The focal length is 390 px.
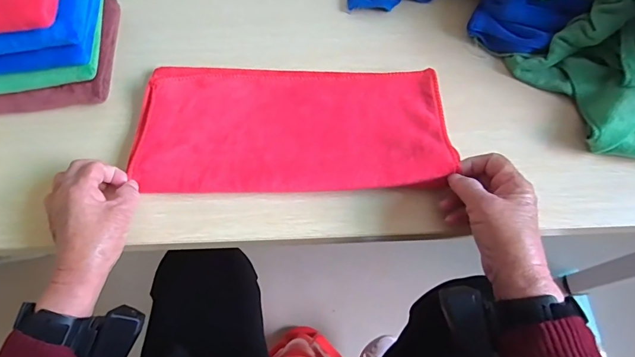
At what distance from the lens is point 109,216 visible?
0.347 metres

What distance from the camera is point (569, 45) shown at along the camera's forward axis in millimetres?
480

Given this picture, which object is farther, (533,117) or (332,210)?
(533,117)

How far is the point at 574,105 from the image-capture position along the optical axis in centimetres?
48.0

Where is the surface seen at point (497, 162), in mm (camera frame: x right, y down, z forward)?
(167, -15, 384)

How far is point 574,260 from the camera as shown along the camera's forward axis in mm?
1143

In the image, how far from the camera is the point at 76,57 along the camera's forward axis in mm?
402

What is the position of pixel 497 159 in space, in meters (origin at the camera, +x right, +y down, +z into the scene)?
(0.168, -0.017, 0.385)

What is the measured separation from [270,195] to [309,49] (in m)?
0.215

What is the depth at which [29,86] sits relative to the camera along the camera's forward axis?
0.424 metres

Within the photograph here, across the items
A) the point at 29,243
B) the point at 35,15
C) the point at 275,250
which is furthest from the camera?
the point at 275,250

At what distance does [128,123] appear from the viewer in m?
0.450

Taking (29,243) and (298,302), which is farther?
(298,302)

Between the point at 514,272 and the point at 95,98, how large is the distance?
1.513ft

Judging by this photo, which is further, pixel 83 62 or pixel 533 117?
pixel 533 117

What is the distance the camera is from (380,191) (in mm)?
417

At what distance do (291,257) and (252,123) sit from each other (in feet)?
2.446

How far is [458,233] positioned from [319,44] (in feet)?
0.960

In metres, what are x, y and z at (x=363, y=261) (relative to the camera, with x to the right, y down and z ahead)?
(0.124, 0.232, 1.118)

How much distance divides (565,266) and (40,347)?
1.271 m

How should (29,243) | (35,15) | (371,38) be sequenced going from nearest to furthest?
(35,15) → (29,243) → (371,38)

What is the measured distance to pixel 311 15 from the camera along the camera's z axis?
0.535 m

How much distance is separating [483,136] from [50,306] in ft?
1.485
